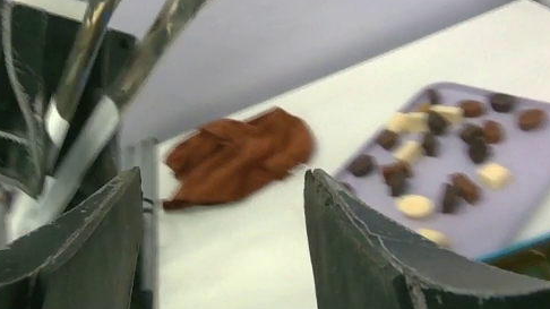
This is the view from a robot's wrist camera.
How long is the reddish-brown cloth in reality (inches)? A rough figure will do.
9
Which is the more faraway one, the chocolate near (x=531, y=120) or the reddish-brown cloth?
reddish-brown cloth
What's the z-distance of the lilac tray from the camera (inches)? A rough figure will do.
22
